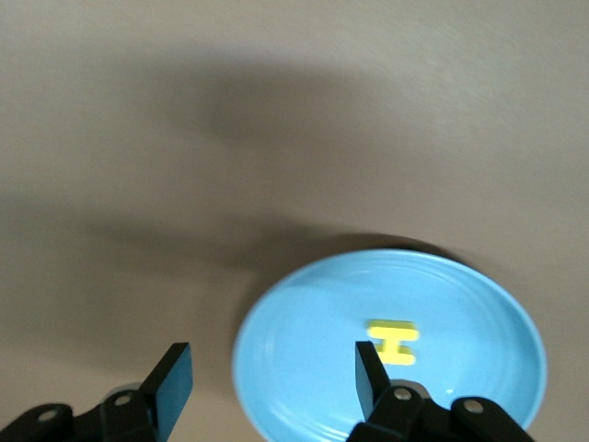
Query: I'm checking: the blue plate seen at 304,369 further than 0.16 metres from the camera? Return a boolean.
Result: True
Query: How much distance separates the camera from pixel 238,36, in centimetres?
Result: ~18.9 centimetres
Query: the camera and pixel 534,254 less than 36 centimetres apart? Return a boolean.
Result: True
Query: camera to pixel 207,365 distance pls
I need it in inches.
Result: ~10.8 inches
